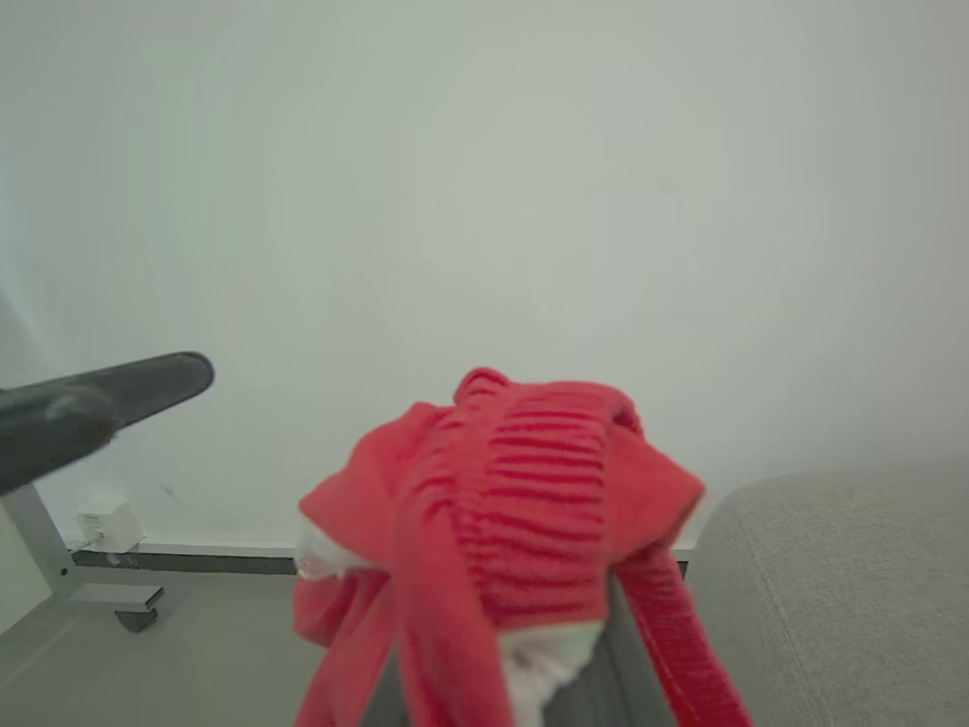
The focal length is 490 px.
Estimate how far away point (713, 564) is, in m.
0.43
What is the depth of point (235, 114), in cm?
62.4
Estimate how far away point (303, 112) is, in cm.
61.2
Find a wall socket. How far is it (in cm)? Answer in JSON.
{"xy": [111, 524], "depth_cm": 88.1}
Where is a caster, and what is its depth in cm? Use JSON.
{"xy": [116, 596], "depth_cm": 79.5}
